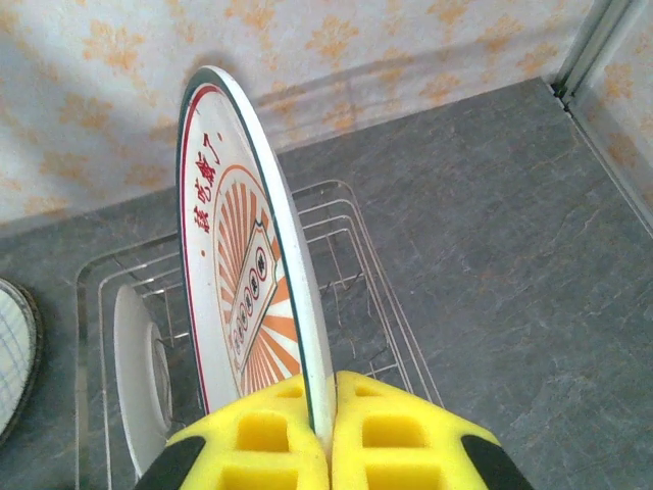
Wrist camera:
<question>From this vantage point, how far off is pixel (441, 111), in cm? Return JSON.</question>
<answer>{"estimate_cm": 57.9}</answer>
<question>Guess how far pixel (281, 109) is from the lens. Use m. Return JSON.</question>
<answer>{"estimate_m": 0.512}</answer>
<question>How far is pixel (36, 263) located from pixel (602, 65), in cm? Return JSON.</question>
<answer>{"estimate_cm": 83.1}</answer>
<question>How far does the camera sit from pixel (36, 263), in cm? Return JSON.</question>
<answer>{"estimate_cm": 55.3}</answer>
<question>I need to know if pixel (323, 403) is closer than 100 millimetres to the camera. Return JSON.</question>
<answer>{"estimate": true}</answer>
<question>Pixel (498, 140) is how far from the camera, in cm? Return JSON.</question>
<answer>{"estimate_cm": 55.0}</answer>
